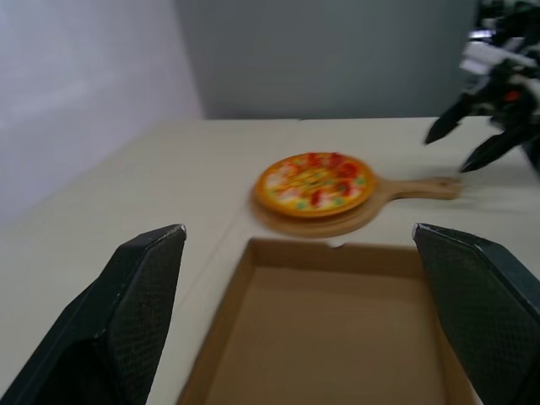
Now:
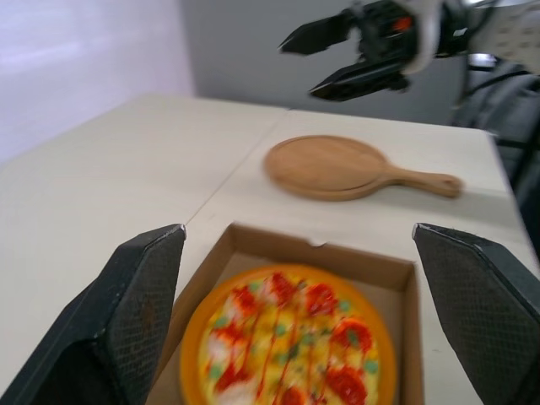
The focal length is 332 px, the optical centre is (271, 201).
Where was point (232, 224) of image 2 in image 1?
[252, 238]
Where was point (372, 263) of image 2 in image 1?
[390, 261]
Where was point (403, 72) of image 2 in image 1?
moved
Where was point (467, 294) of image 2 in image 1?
on the gripper
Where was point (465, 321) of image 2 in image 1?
on the gripper
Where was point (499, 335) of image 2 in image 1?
on the gripper
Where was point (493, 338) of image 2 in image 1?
on the gripper
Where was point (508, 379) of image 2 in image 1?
on the gripper
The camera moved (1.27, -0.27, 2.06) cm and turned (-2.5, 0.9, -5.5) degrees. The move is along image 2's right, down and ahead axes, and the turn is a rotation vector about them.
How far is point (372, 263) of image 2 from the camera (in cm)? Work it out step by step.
Same point in image 1: (390, 261)
Lens distortion: small
With the camera's turn undone = (390, 261) rotated by (2.5, -0.9, 5.5) degrees = (378, 257)
Disparity in x = 378 − 372 = 6 px, too small to triangulate
Depth by eye ≈ 32.2 cm
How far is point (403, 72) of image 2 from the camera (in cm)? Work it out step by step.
Same point in image 1: it moved, so can't triangulate
Depth by eye ≈ 26.9 cm
